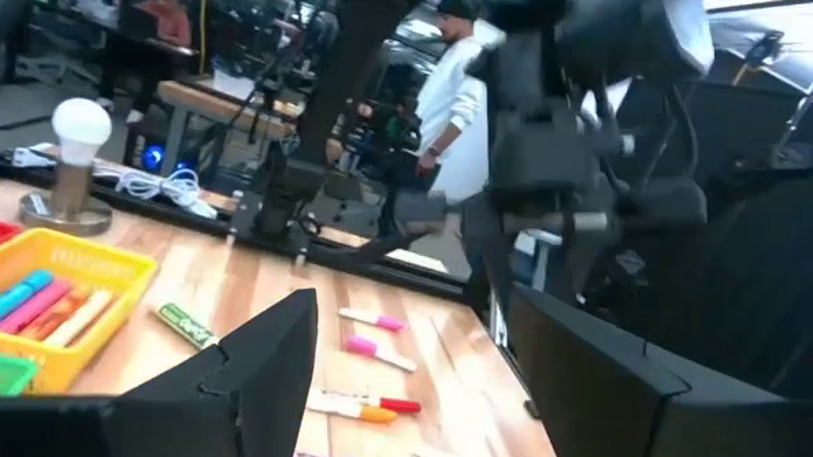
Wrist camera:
Prompt: Do you agree or disagree: the gripper isn't to the left of the orange marker at x=75, y=298 in the wrist camera image.
Response: agree

Prompt: If the robot was trying to centre the orange marker at x=75, y=298, did its aim overshoot to the left?
Response: no

Prompt: To stack the green-capped marker at x=175, y=318 on top of the pink marker at x=357, y=345, which way across the picture must the green-capped marker at x=175, y=318 be moved, left or right?
Response: right

Prompt: Would nudging the camera rightward bring the green-capped marker at x=175, y=318 closer to the middle of the view?
Response: no

